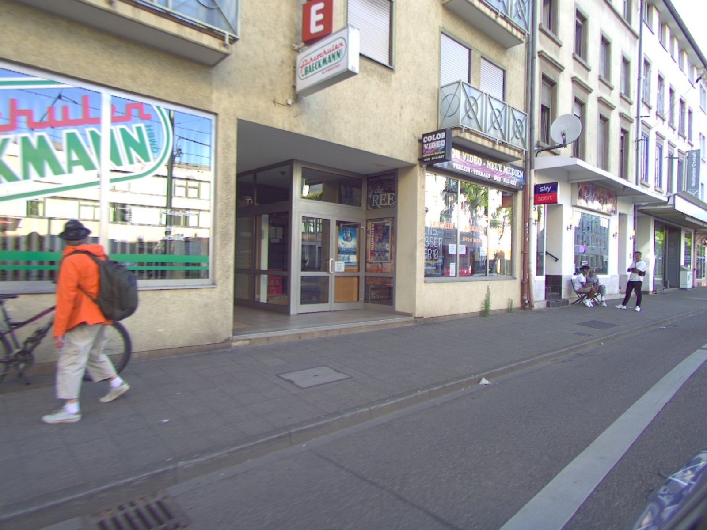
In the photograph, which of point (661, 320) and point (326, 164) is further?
point (661, 320)

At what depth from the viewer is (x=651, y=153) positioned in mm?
20836

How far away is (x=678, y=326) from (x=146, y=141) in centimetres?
1266

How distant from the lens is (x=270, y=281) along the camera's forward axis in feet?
35.5

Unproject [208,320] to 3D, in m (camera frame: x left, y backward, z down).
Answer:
(1.98, -5.91, 0.73)

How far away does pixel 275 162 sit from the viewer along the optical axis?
912 cm

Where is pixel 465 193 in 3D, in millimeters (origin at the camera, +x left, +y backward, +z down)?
(-2802, -11092, -1720)

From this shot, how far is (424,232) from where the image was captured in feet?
30.2

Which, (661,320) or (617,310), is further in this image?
(617,310)

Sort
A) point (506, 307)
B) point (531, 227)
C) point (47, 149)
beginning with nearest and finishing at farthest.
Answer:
point (47, 149)
point (506, 307)
point (531, 227)

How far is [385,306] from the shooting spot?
970cm

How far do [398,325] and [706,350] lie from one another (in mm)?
5421

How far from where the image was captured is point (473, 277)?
1050 centimetres

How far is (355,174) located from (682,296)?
18259 millimetres

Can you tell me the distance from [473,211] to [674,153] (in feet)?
63.1

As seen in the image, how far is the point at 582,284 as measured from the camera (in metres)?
14.2

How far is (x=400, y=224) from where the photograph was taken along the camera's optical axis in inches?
371

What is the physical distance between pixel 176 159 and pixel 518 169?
890 centimetres

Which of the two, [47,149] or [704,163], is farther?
[704,163]

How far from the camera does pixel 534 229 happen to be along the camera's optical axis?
41.4 ft

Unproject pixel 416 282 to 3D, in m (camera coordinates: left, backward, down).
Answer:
(-1.29, -9.14, 0.34)

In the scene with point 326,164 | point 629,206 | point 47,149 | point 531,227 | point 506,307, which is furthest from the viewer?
point 629,206

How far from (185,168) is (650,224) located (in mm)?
22476
